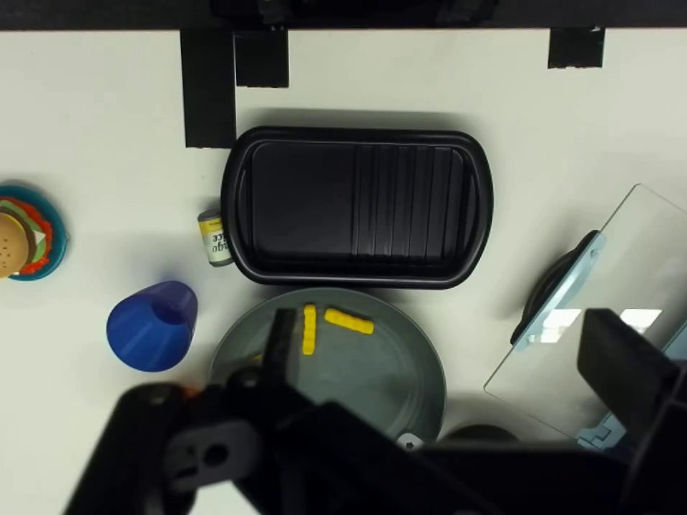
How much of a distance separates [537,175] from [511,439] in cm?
29.5

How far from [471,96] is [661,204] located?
0.221 metres

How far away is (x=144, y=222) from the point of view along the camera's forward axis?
0.541 m

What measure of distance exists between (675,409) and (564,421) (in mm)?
564

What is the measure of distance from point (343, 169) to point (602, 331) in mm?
396

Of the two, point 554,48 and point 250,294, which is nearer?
point 554,48

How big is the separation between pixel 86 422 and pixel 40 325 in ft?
0.421

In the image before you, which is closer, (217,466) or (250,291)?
(217,466)

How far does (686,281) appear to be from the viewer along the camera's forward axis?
0.552 meters

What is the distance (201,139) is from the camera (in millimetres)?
516

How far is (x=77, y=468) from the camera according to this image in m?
0.628

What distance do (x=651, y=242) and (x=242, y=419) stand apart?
550 millimetres

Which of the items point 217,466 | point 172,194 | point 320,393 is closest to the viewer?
point 217,466

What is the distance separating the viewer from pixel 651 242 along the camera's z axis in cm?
54.0

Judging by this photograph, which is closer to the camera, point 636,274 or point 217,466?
point 217,466

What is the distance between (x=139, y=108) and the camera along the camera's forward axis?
1.668ft

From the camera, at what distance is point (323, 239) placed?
542mm

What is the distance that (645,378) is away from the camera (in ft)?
0.418

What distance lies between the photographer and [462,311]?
22.22 inches

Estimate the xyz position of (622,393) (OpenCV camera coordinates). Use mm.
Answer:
(72, 35, 137)

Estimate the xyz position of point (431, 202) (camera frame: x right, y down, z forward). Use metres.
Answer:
(0.088, -0.056, 0.529)

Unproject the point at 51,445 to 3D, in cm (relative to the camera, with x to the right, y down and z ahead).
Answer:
(-34.7, 22.4, 61.9)

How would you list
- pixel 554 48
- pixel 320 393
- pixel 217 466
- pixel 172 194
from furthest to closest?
pixel 320 393 > pixel 172 194 > pixel 554 48 > pixel 217 466
